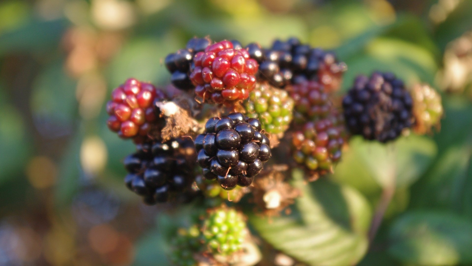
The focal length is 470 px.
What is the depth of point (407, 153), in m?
0.182
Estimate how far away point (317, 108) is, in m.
0.147
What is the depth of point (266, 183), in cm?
14.4
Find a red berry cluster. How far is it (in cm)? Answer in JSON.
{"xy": [224, 74], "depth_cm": 12.5}
